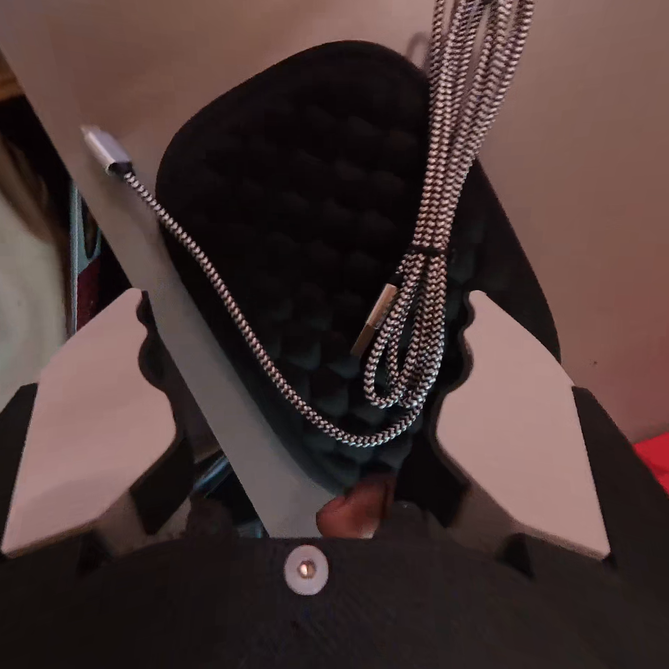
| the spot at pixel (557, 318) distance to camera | 18.3 cm |
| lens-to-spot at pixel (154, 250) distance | 15.3 cm |
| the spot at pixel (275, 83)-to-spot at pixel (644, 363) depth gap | 5.5 cm |
